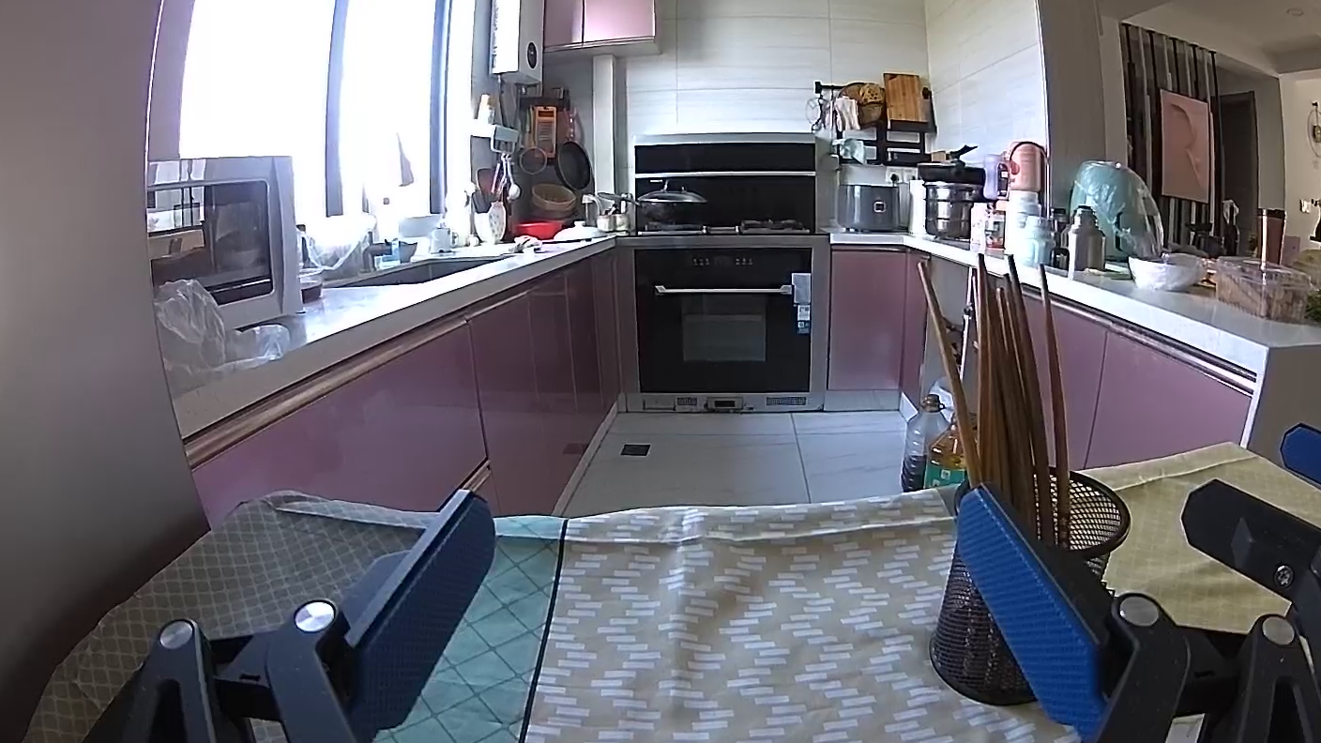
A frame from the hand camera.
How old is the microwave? Can't tell from the photo.
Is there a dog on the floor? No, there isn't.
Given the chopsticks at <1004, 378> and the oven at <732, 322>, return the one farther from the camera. Farther: the oven
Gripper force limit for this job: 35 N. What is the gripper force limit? The gripper force limit is 35 N.
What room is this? It is a kitchen with pink cabinets and white countertops.
